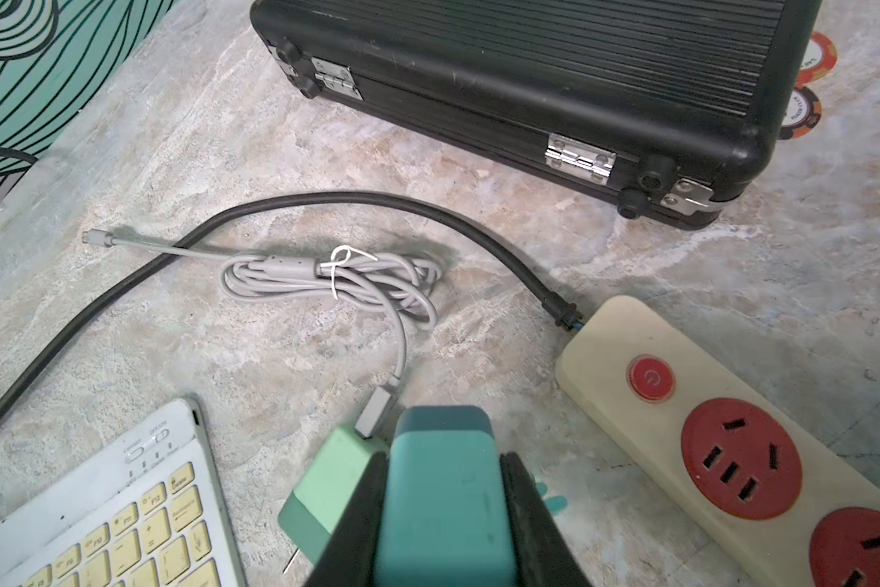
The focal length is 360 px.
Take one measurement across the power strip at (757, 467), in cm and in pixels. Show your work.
Real span ≈ 5.0 cm
Endpoints: (706, 532), (794, 422)
Span in pixels = √((794 - 706)² + (532 - 422)²) = 141 px
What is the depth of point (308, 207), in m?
0.24
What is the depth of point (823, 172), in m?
0.19
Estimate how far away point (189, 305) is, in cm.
23.1
